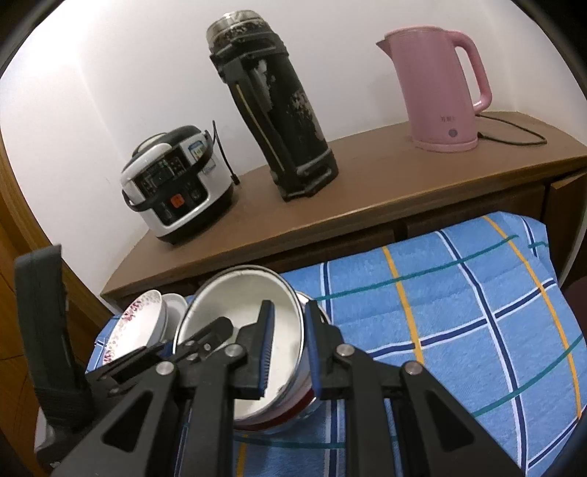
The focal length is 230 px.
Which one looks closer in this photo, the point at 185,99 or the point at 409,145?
the point at 409,145

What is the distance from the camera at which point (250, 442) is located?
0.471 feet

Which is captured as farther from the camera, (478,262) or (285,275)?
(285,275)

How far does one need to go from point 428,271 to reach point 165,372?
0.794 feet

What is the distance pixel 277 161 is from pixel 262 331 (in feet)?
0.89

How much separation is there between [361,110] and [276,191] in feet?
1.18

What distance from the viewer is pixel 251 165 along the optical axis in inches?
24.99

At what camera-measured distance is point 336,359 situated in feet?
0.25

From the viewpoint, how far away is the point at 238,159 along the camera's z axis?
24.53 inches

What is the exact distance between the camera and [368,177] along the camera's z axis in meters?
0.32

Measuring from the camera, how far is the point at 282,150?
0.30 m

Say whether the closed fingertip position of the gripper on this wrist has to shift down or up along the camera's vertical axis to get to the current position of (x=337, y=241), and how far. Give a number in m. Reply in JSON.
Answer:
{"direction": "up", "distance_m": 0.049}

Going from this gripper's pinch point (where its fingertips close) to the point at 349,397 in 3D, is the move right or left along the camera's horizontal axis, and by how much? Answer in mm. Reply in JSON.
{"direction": "right", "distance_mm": 19}

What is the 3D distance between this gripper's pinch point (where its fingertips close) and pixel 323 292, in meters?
0.13

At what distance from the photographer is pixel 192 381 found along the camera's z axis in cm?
6.6

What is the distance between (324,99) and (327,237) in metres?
0.44

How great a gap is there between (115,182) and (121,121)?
223 millimetres

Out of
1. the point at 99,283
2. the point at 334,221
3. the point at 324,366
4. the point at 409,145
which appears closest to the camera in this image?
the point at 324,366

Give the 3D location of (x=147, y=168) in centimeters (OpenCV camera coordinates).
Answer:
(-24.4, -14.4, 31.9)

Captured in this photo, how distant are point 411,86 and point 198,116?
55.9 centimetres

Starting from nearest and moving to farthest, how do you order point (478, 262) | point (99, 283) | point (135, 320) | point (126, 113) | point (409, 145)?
point (478, 262), point (135, 320), point (409, 145), point (99, 283), point (126, 113)

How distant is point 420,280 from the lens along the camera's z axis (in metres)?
0.20

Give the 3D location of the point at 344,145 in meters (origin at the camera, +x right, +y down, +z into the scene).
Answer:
(0.140, -0.256, 0.490)

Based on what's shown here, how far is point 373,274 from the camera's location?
0.779 ft

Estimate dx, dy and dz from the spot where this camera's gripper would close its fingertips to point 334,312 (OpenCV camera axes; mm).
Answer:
(48, 27, 93)

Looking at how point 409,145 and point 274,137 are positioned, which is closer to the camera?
point 274,137

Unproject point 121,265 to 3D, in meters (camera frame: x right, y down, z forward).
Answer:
(-0.492, 0.043, 0.535)
